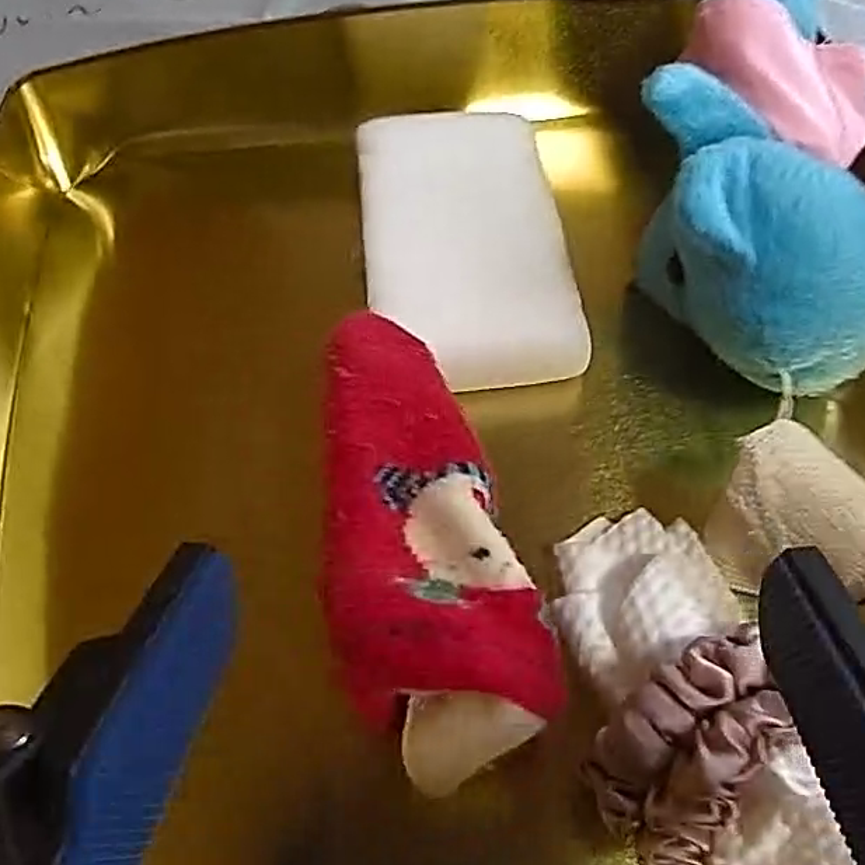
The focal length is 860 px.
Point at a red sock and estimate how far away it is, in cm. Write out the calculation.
Position in the image: (424, 520)
Edges: (319, 587), (494, 513)
Apparent size = √((494 - 319)² + (587 - 513)²) = 190 px
Real size ≈ 4.0 cm
Distance from the camera = focal length × real size / apparent size = 860 × 4.0 / 190 = 18.1 cm
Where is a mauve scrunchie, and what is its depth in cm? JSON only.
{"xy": [689, 747], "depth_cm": 14.7}
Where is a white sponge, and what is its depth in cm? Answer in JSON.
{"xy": [468, 248], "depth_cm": 24.1}
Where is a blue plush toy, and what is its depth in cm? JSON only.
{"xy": [760, 255], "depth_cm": 19.4}
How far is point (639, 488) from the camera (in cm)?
22.2
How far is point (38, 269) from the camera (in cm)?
26.0
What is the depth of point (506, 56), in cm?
29.1
